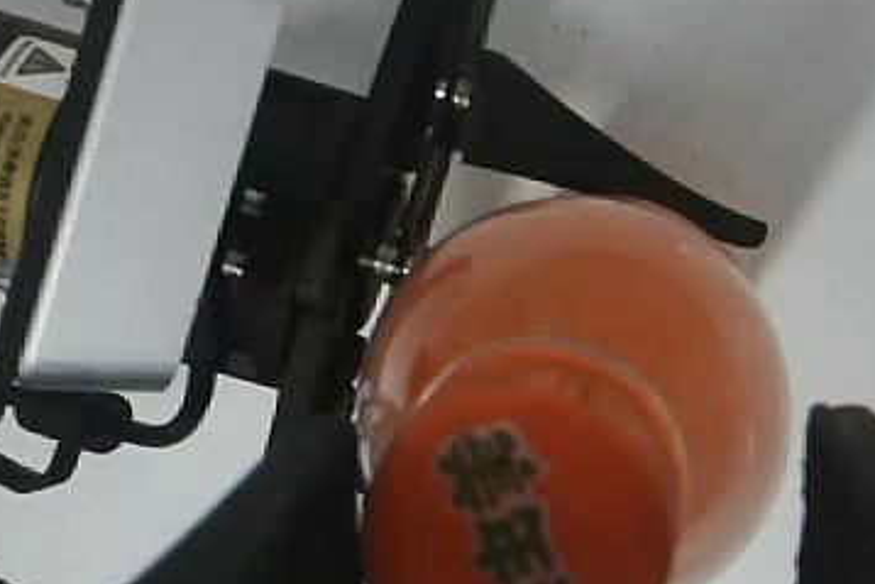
**fingertips—the orange cap @ (521, 507) distance in mm? Roughly is fine.**
About 14 mm

**Using the camera on my hand, how far up or down is the bottle @ (575, 401) from where I point in mm? Roughly is fine.**
Up: 15 mm

